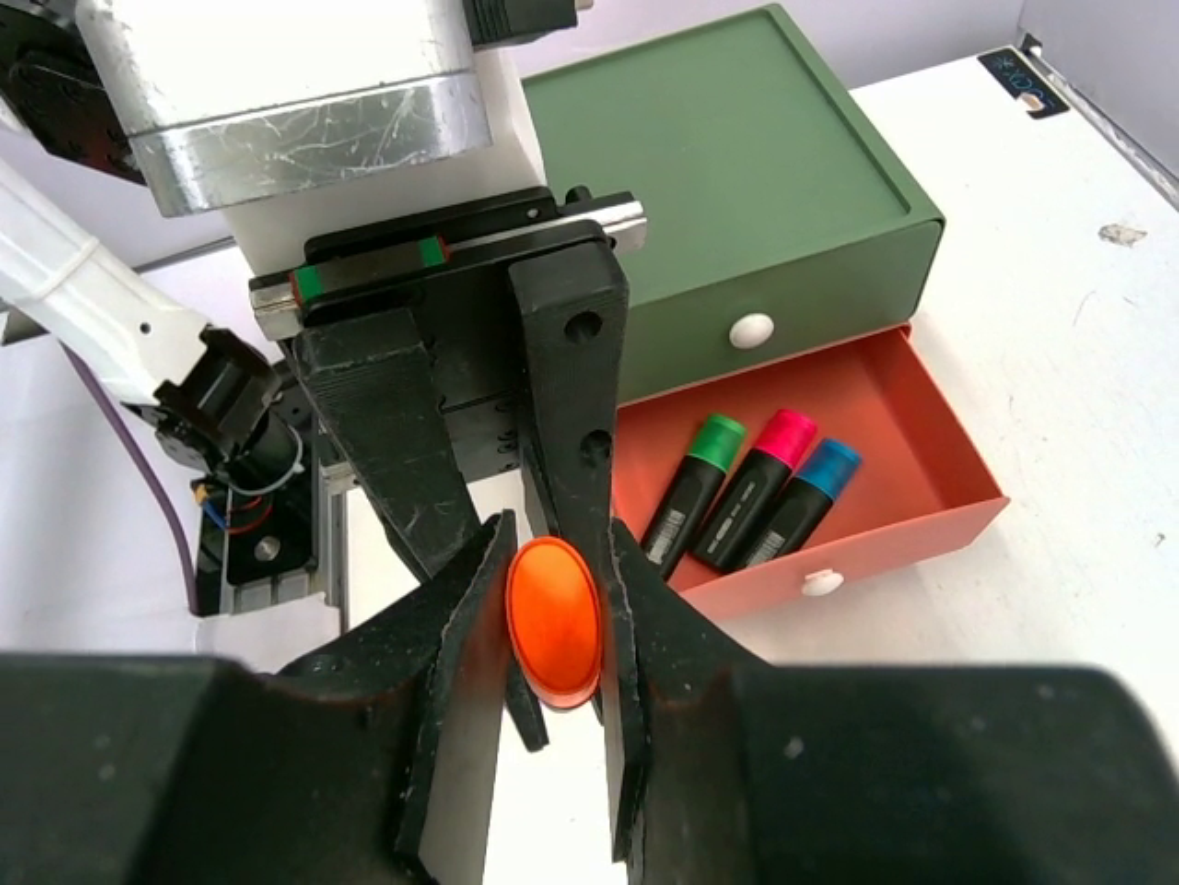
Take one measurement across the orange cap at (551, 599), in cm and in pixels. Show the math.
Real span: about 2.8 cm
Edges: (547, 537), (560, 708)
Span in pixels = sqrt((560 - 547)^2 + (708 - 537)^2) = 171 px
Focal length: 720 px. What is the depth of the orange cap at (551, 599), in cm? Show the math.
Distance from the camera = focal length * real span / span in pixels = 720 * 2.8 / 171 = 11.8 cm
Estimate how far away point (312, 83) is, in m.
0.074
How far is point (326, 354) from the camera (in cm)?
12.0
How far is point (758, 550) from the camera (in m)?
0.386
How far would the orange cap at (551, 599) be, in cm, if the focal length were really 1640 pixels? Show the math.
Distance from the camera = focal length * real span / span in pixels = 1640 * 2.8 / 171 = 26.9 cm
